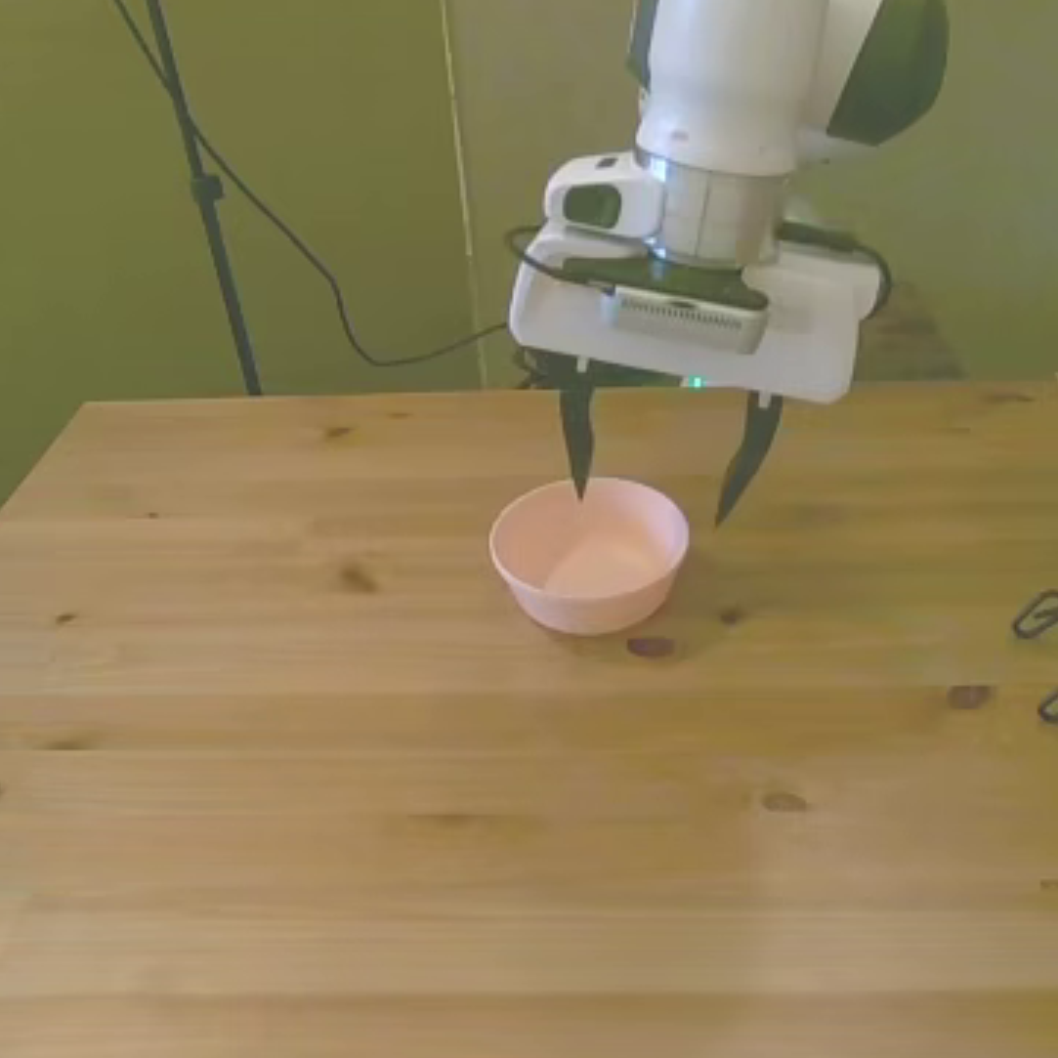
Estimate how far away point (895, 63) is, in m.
0.633
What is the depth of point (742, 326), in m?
0.646
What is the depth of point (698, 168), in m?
0.595
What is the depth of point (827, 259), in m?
0.636
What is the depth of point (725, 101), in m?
0.570
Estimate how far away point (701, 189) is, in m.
0.590
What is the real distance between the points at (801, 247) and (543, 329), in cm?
15.2
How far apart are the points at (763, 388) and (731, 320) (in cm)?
4.5
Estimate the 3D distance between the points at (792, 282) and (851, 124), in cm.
10.8
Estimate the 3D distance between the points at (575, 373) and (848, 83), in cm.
22.2
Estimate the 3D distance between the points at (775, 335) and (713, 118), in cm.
12.8
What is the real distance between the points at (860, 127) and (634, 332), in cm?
17.5
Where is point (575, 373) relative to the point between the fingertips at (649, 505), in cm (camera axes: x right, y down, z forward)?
-4.5, -7.9, -4.4
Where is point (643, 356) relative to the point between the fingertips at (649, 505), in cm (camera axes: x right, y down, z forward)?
-0.6, -8.7, -6.4
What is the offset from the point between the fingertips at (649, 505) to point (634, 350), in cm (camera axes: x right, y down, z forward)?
-1.1, -9.0, -6.5
